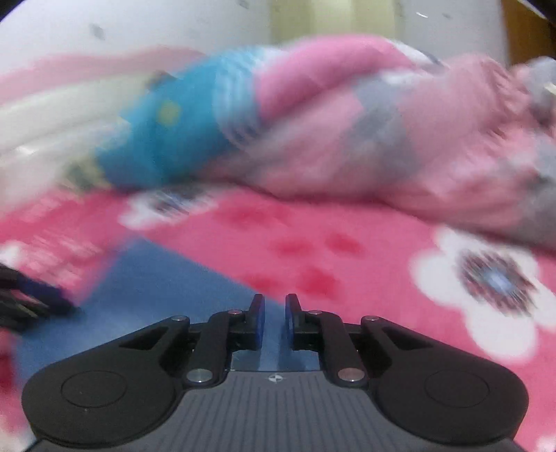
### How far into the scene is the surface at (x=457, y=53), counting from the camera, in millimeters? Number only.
1356

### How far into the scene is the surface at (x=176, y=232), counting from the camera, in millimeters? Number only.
397

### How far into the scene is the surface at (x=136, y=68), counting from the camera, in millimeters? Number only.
864

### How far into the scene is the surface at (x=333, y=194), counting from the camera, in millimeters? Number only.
433

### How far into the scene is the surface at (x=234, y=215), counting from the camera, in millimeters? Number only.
444

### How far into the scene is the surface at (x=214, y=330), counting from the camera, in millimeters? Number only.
81

